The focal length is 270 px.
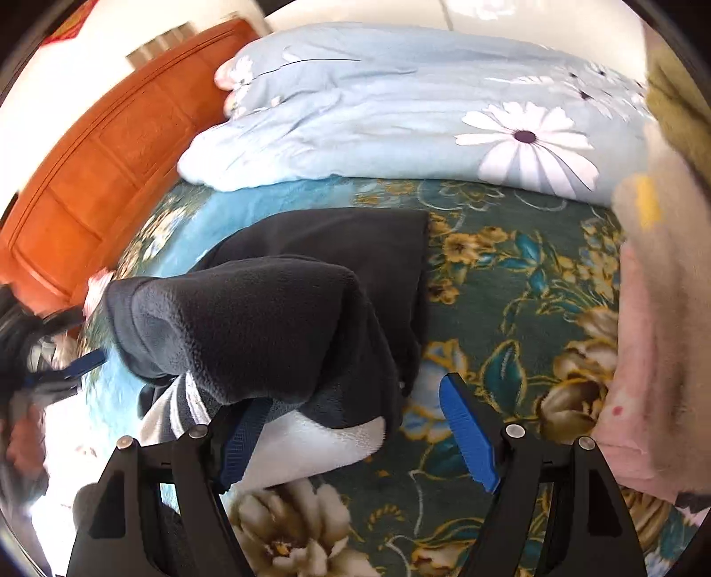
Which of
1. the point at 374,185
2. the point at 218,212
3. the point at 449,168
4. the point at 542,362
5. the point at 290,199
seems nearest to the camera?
the point at 542,362

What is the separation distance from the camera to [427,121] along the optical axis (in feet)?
1.079

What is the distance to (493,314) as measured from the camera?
8.40 inches

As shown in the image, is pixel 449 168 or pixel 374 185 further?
pixel 374 185

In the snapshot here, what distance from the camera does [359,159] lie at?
35.9 centimetres

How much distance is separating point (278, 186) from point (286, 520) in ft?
1.716

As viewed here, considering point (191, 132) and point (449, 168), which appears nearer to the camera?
point (449, 168)

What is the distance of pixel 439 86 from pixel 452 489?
1.979 ft

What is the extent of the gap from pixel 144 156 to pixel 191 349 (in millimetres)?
1211

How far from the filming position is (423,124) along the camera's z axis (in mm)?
329

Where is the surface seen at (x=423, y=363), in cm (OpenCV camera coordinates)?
(5.7, 4.9, 21.7)

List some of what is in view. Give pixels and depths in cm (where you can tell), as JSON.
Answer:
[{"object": "dark fleece garment", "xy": [285, 305]}, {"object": "floral blanket", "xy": [525, 310], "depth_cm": 20.2}, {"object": "orange wooden headboard", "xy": [101, 177]}, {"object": "pale blue quilt", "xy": [401, 115], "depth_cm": 36.2}]

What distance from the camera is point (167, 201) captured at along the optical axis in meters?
0.793

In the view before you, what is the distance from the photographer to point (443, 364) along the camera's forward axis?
211 millimetres

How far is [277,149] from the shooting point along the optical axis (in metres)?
0.468

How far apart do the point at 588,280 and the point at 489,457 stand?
0.744 feet

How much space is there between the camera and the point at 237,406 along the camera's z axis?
0.086 meters

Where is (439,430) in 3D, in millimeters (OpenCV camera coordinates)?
(65, 96, 184)
